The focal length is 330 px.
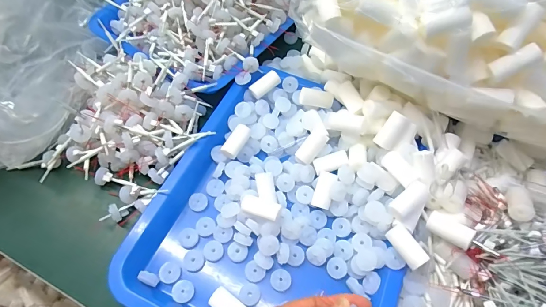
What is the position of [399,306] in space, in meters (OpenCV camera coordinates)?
(0.120, 0.147, 0.319)

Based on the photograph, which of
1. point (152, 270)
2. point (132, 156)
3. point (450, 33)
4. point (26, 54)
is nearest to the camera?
point (450, 33)

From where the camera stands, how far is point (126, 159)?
1.261 feet

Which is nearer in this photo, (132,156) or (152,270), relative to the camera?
(152,270)

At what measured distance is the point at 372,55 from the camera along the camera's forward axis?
33.5cm

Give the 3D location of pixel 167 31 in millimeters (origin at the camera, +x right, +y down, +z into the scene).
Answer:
(-143, -165, 453)

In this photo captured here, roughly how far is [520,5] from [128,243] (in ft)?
1.395

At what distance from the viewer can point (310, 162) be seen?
38.7 centimetres

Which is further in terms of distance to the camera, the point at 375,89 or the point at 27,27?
the point at 27,27

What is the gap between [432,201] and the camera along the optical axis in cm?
34.7

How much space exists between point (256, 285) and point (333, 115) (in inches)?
8.24

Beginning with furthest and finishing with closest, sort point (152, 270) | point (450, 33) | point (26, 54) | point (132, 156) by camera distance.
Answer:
point (26, 54) > point (132, 156) > point (152, 270) > point (450, 33)

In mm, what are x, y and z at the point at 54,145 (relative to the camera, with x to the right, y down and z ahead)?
(-272, -10, 415)

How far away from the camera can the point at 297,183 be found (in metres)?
0.388

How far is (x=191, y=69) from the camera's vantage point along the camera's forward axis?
426mm

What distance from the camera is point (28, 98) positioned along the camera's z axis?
396 millimetres

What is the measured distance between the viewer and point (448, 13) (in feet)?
0.979

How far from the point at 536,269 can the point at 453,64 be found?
20.7 cm

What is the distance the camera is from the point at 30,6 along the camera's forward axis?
440 millimetres

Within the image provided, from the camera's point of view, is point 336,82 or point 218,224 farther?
point 336,82

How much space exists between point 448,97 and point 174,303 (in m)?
0.347

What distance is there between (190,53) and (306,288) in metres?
0.328

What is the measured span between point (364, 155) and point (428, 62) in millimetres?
116
